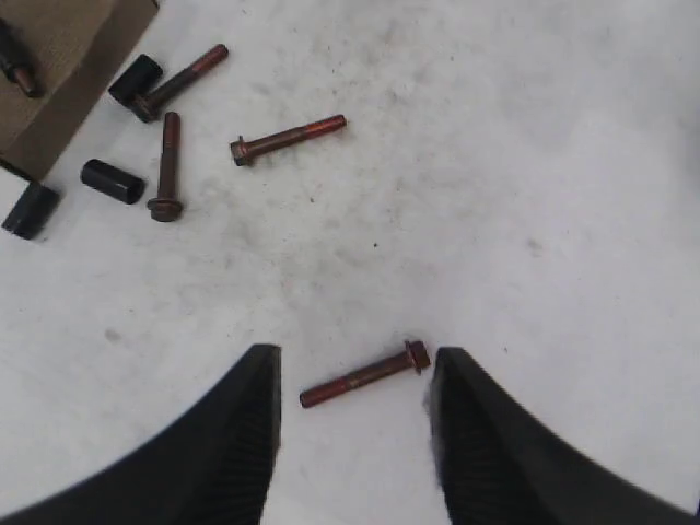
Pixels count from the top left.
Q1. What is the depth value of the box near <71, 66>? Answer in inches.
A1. 13 in, roughly.

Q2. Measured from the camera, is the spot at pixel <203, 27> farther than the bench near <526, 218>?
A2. Yes

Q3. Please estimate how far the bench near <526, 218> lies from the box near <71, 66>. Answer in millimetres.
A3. 292 mm or so.

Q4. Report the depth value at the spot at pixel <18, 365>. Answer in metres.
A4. About 0.32 m from the camera.

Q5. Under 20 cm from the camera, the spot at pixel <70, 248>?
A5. No

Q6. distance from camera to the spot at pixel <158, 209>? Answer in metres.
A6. Roughly 0.33 m.

